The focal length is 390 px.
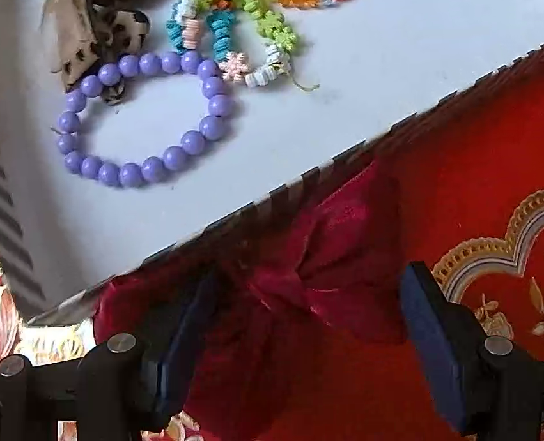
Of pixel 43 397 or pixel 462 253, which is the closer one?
pixel 43 397

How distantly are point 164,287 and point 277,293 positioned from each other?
0.034 meters

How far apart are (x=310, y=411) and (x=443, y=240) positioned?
8.2 cm

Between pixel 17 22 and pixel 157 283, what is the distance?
0.178m

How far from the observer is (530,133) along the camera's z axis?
151 millimetres

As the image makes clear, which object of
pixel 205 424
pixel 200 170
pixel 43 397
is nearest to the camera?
pixel 43 397

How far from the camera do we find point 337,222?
0.391 feet

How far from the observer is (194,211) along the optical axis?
0.479 ft

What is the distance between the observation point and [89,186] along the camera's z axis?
14.8 centimetres

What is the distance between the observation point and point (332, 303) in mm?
121

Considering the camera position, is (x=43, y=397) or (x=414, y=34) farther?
(x=414, y=34)

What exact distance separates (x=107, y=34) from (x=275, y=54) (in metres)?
0.073

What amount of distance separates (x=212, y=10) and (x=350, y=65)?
0.223ft

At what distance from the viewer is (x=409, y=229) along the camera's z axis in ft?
0.471

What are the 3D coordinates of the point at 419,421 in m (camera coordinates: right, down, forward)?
(0.053, 0.078, 0.129)

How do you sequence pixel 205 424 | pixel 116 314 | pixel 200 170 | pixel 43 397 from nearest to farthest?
pixel 43 397
pixel 116 314
pixel 205 424
pixel 200 170

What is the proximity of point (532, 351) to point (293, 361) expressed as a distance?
0.100m

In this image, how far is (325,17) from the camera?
0.164 m

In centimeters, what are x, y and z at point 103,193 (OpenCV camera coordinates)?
(-6.7, -1.0, 14.8)

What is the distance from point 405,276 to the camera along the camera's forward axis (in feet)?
0.364

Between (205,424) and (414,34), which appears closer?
(205,424)

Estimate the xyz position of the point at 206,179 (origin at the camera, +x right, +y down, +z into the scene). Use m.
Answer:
(-0.025, -0.016, 0.149)

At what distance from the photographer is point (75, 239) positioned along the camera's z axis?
14.3 centimetres
